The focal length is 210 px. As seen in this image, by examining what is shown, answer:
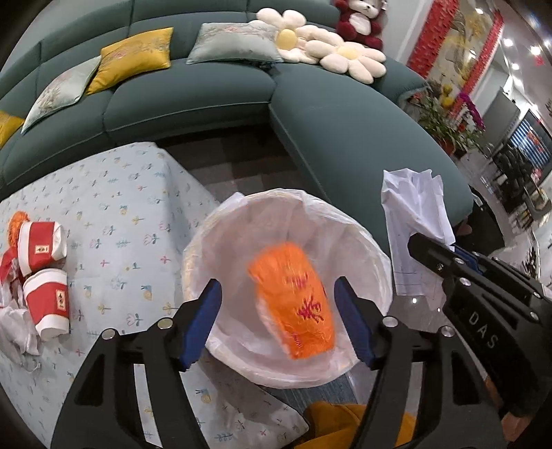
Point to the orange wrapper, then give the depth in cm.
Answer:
(297,301), 22.2 cm

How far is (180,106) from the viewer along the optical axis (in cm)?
64.7

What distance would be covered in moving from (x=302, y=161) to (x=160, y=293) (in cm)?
54.4

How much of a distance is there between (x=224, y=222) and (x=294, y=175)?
792 millimetres

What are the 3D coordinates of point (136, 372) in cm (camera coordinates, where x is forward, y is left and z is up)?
(15.7, 15.9, -16.8)

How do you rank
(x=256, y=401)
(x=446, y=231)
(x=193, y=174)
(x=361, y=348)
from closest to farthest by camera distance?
(x=361, y=348) → (x=446, y=231) → (x=256, y=401) → (x=193, y=174)

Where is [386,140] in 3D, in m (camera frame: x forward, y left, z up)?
(0.595, -0.362, 0.278)

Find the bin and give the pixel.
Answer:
(238, 328)

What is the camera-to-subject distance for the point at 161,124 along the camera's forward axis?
0.668 meters

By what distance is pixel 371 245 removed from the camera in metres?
0.278

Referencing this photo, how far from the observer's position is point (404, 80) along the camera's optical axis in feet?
2.949

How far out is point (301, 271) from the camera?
0.240 m

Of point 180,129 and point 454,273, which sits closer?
point 454,273

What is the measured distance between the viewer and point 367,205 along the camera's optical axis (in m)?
0.471

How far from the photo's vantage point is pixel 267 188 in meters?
0.937

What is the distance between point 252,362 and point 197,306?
0.137 meters

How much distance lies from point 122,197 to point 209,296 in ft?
0.941

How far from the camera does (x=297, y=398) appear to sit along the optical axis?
501 millimetres

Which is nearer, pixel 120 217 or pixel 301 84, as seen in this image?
pixel 120 217
